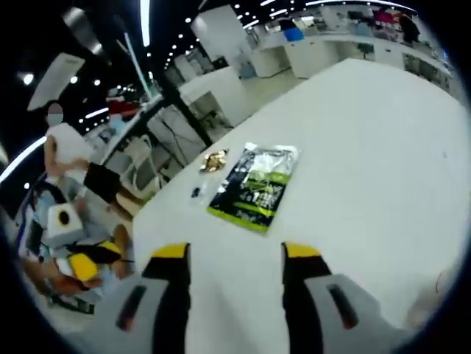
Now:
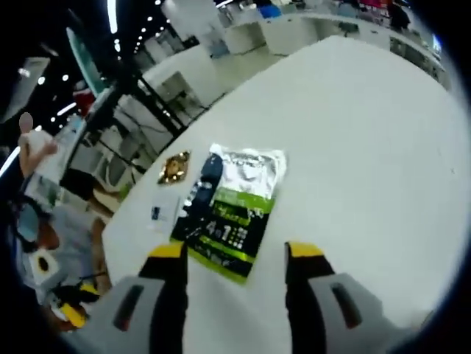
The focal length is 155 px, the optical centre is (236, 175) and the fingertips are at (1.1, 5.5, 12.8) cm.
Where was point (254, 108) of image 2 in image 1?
[279, 119]
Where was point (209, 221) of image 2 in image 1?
[242, 192]
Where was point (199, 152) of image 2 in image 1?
[235, 150]
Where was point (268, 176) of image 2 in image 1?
[288, 162]
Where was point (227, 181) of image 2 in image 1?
[258, 166]
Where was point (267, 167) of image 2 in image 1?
[287, 157]
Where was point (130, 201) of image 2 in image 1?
[169, 188]
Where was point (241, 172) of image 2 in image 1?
[268, 160]
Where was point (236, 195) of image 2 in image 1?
[264, 174]
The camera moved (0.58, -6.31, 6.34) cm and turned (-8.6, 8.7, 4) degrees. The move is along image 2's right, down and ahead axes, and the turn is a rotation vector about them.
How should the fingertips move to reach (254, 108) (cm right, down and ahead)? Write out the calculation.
Match in image 1: (279, 119)
Lens distortion: small
Corrected for the turn = (279, 119) rotated by (8.6, -8.7, -4) degrees = (252, 91)
Shift in y = 91 - 108 = -17 px
Pixels from centre = 91 - 175 = -84 px
Depth = (focal length * move down - pixels from centre * move ahead) / shift = (155 * (-6.31) - (-84) * 6.34) / (-17) = (-978.05 - (-532.56)) / (-17) = -445.49 / (-17) = 26.2 cm
Right of the camera ≈ 3.2 cm
Down from the camera ≈ -12.4 cm
From the fingertips = (right, down, depth) - fingertips = (3.2, -12.4, 26.2) - (1.1, 5.5, 12.8) = (2.1, -17.9, 13.4) cm
If I closed now, would that point be between the fingertips? no
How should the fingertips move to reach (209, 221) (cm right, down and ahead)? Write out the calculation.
Match in image 1: (242, 192)
Lens distortion: small
Corrected for the turn = (242, 192) rotated by (8.6, -8.7, -4) degrees = (219, 169)
Shift in y = 169 - 221 = -52 px
Pixels from centre = 169 - 175 = -6 px
Depth = (focal length * move down - pixels from centre * move ahead) / shift = (155 * (-6.31) - (-6) * 6.34) / (-52) = (-978.05 - (-38.04)) / (-52) = -940.01 / (-52) = 18.1 cm
Right of the camera ≈ -3.3 cm
Down from the camera ≈ 5.6 cm
From the fingertips = (right, down, depth) - fingertips = (-3.3, 5.6, 18.1) - (1.1, 5.5, 12.8) = (-4.4, 0.1, 5.3) cm
If I closed now, would that point be between the fingertips? no
